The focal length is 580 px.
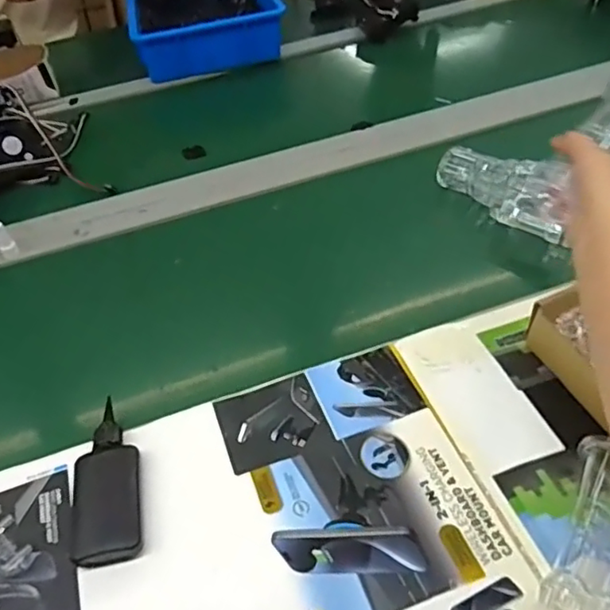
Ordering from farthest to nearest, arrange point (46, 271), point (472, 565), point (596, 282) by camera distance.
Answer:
1. point (46, 271)
2. point (472, 565)
3. point (596, 282)

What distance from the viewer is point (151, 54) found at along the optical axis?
0.98 meters

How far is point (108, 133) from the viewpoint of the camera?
98.6 cm

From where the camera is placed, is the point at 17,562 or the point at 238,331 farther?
the point at 238,331

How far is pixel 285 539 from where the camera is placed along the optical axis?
469 millimetres

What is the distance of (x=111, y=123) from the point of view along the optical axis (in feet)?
3.23

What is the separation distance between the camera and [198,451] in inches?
20.39

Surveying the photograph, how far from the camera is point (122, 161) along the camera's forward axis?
104.5 centimetres

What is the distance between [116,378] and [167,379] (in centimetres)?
6.7

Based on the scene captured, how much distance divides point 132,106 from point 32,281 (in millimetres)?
434

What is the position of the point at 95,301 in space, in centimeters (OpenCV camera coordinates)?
(-27.7, -0.4, 75.8)

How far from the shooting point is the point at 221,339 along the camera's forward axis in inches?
31.21

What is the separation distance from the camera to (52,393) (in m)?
0.74

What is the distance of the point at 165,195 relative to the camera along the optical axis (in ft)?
2.59

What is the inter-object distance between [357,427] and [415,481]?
2.62 inches

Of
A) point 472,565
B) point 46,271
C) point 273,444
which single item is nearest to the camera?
point 472,565

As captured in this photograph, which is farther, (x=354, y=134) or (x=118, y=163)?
(x=118, y=163)

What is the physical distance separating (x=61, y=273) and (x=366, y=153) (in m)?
0.47

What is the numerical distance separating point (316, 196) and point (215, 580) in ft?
1.59

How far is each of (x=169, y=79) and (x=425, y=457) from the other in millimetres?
819

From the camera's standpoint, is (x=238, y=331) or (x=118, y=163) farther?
(x=118, y=163)

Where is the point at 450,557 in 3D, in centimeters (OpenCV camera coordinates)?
(10.8, 18.9, 45.9)

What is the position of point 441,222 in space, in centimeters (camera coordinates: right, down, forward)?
(17.6, -10.8, 76.5)
